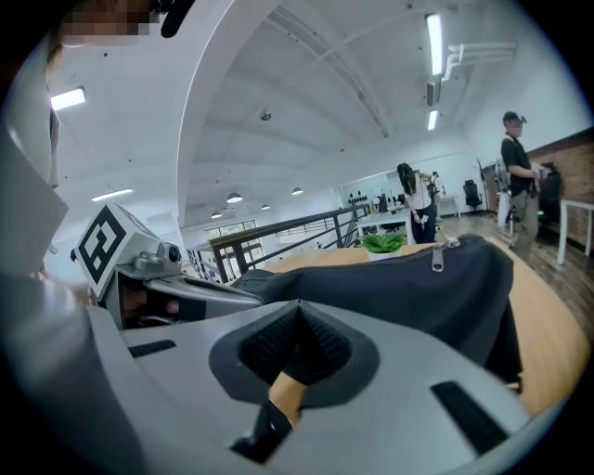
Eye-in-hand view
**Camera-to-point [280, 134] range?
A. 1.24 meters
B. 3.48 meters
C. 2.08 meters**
B.

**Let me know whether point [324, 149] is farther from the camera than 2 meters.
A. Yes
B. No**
A.

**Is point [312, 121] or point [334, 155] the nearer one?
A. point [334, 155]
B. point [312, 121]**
B.

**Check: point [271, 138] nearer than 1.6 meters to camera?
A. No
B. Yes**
A.

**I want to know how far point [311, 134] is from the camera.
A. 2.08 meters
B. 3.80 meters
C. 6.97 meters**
B.

